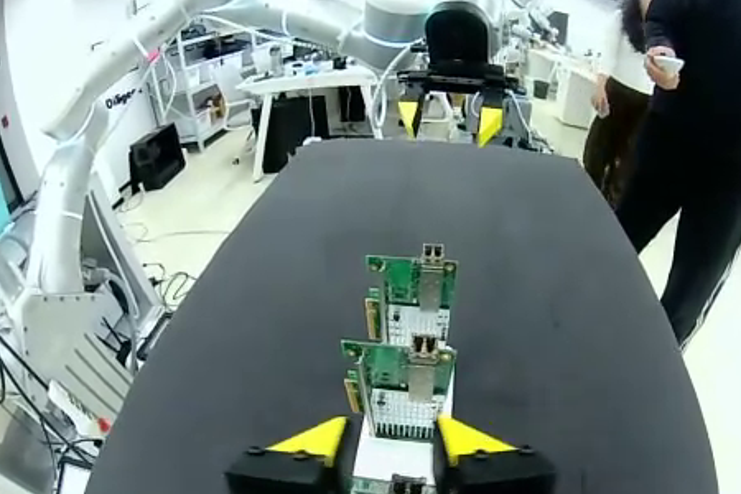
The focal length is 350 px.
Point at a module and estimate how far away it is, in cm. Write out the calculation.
Position in the image: (410, 305)
Opposite edges: (369, 294), (453, 294)
Size in the image = 453 − 369 = 84 px
Physical size ≈ 6.4 cm
Depth = focal length × physical size / size in the image = 350 × 6.4 / 84 = 26.7 cm
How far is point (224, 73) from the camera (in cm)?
227.1
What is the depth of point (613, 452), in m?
0.27
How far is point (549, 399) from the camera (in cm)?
31.5
